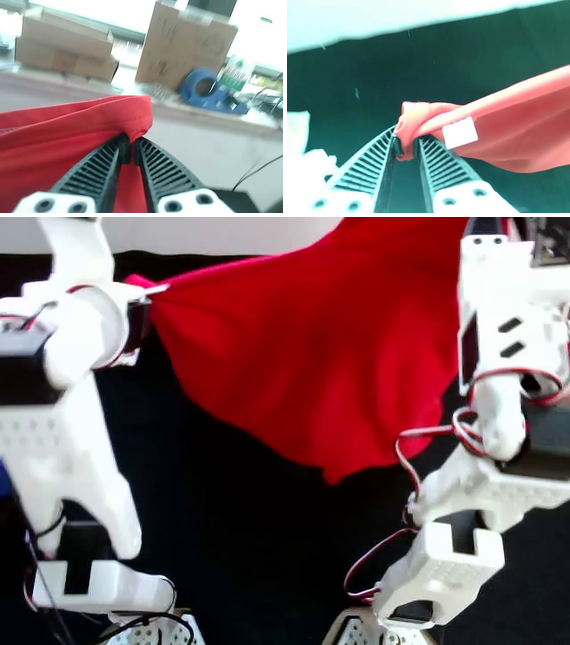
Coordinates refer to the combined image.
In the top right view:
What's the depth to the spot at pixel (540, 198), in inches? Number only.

12.6

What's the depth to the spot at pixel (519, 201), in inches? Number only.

12.7

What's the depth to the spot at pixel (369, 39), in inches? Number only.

17.0

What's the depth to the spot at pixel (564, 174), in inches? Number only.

12.9

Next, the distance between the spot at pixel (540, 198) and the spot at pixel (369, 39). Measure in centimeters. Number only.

43.7

